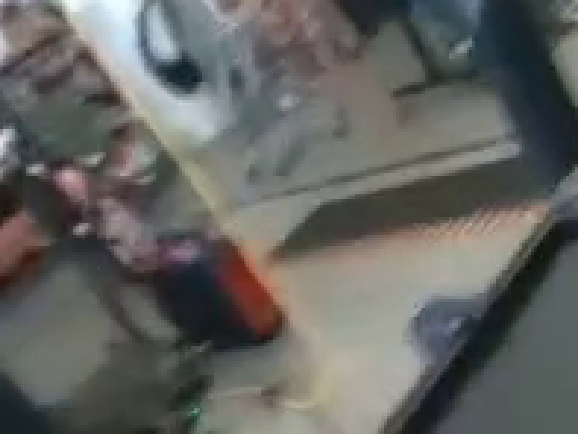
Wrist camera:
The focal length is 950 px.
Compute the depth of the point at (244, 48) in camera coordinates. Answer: It's 462.8cm away.
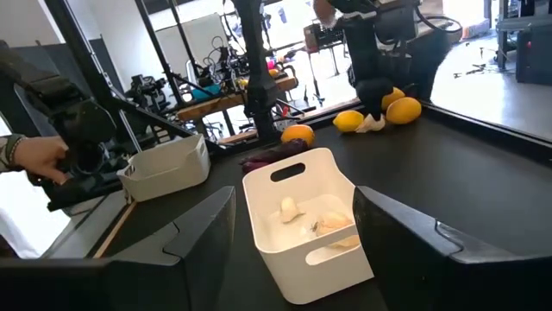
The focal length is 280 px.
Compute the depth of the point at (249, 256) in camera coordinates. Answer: It's 38.8cm away.
